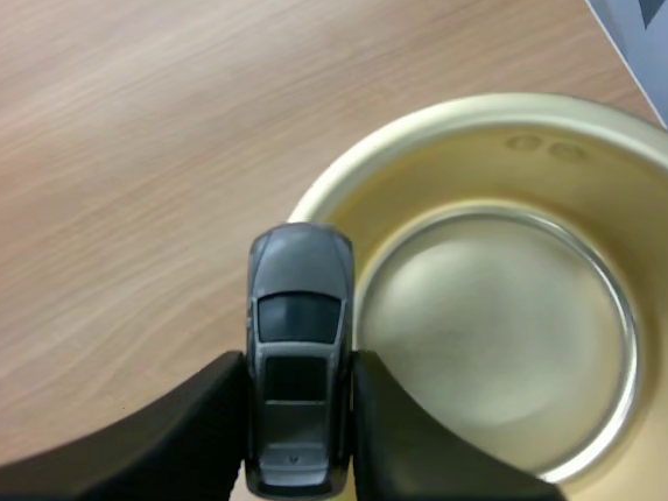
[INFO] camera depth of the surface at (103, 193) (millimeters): 256
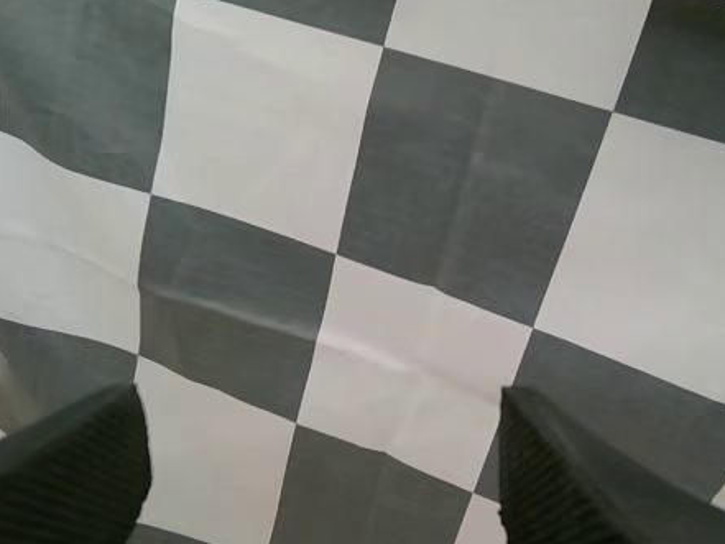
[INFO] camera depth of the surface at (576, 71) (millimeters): 389
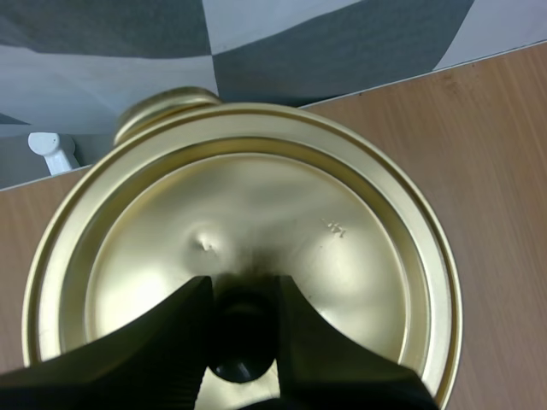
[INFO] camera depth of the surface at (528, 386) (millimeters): 241
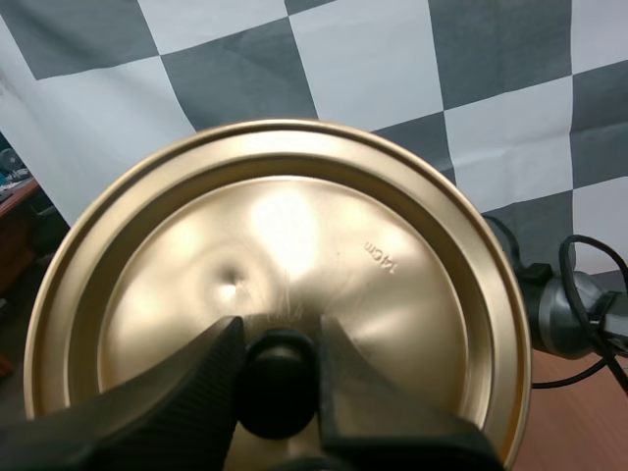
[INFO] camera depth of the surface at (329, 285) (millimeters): 146
